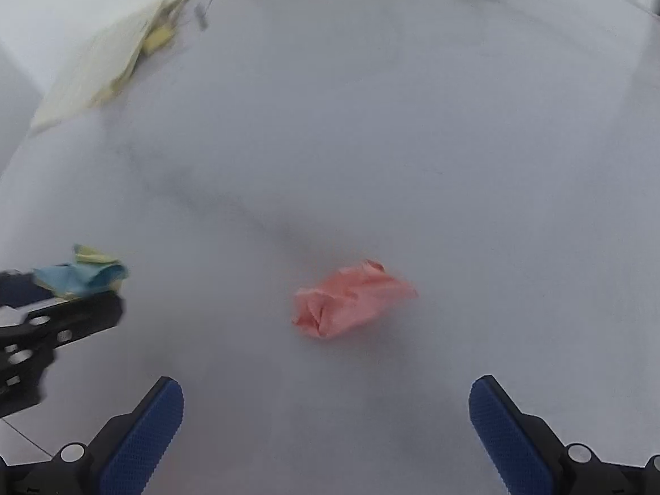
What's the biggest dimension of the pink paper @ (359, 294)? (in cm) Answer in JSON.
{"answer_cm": 5.3}
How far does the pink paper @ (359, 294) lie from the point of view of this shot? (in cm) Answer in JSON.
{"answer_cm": 16.0}
